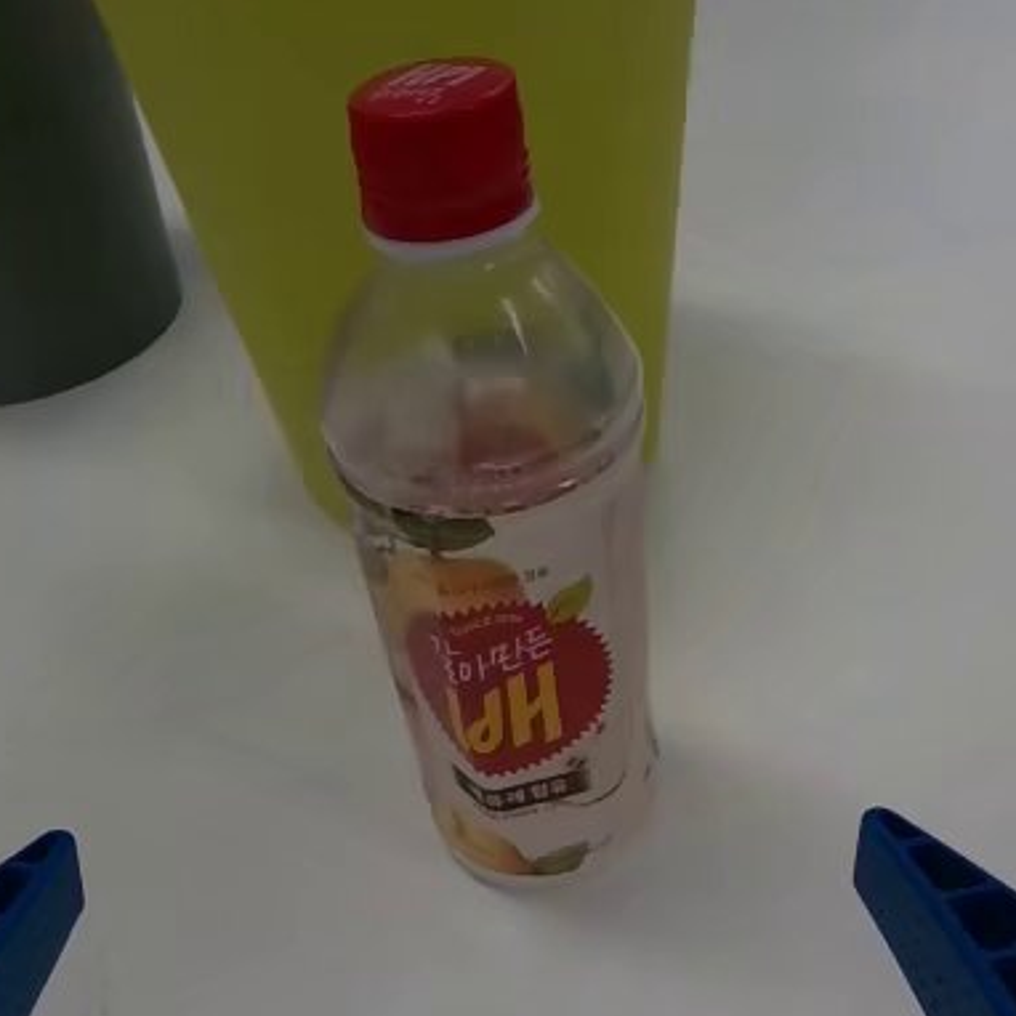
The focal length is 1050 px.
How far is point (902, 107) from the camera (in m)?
0.619
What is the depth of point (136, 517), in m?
0.449
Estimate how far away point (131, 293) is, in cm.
53.5
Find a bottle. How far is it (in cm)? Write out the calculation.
Pixel: (485, 432)
Endpoints: (340, 476), (643, 467)
Span in the image = sqrt((643 - 340)^2 + (476 - 467)^2) = 303 px
Real span ≈ 6.1 cm
Depth = focal length * real span / span in the image = 1050 * 6.1 / 303 = 21.1 cm
